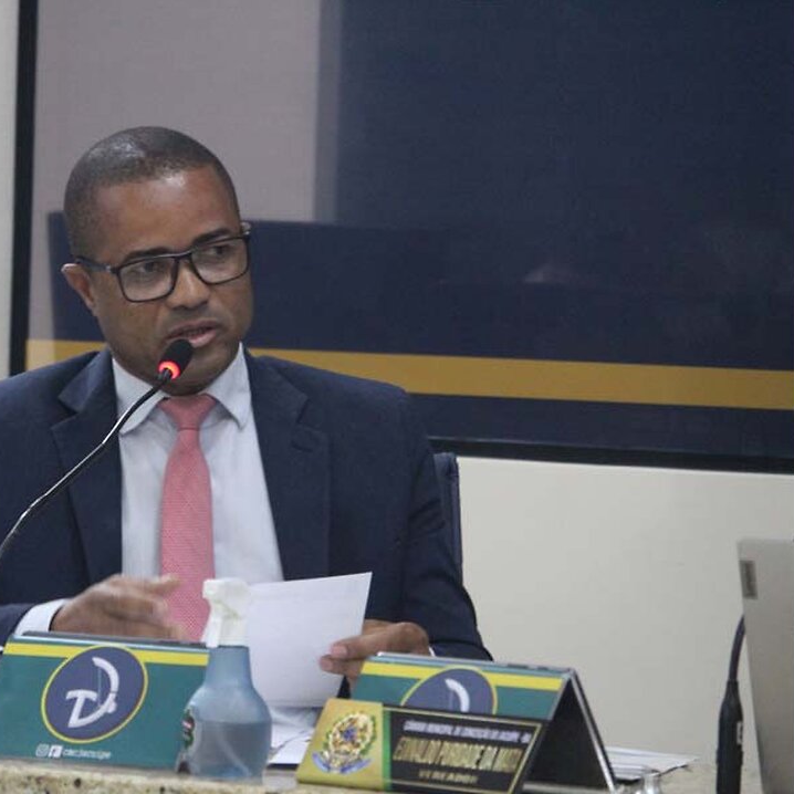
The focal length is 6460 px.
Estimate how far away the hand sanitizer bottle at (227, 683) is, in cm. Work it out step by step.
Edge pixels: (241, 580), (219, 781)
Actual span ≈ 15.1 cm
Apparent span = √((241 - 219)² + (781 - 580)²) = 202 px
Distance from the camera = focal length × actual span / apparent span = 6460 × 15.1 / 202 = 482.9 cm
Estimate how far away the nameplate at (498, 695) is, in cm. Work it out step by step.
Edge pixels: (350, 695), (594, 717)
Actual span ≈ 18.2 cm
Apparent span = √((594 - 350)² + (717 - 695)²) = 245 px
Distance from the camera = focal length × actual span / apparent span = 6460 × 18.2 / 245 = 479.9 cm
